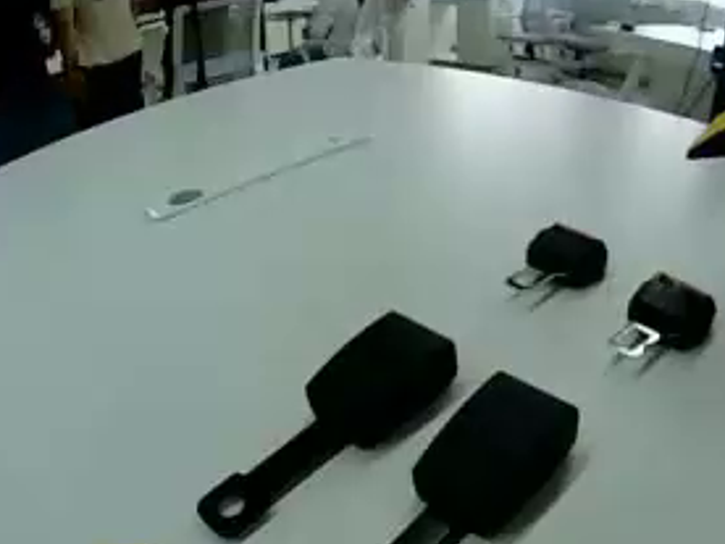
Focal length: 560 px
Is the surface at (379, 516) set back farther from the camera than the surface at (403, 258)?
A: No B: Yes
-> A
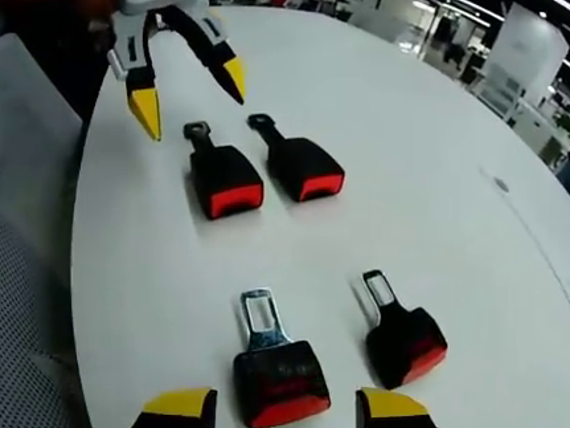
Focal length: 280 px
Is the surface at (335, 375) set back farther from the camera than the surface at (368, 52)?
A: Yes B: No
-> B
